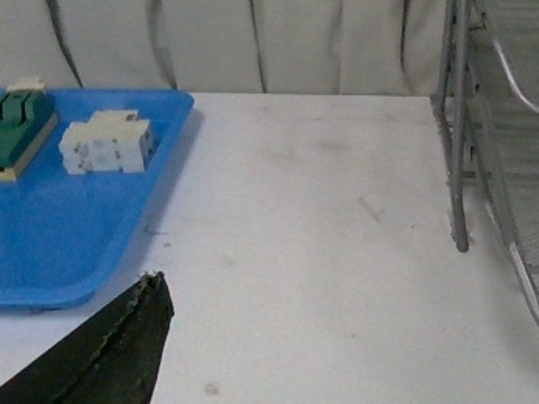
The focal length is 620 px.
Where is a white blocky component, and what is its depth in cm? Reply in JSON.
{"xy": [116, 141], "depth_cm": 59.1}
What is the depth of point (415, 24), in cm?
68.1
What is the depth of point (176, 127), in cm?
63.3
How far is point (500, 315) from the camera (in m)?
0.450
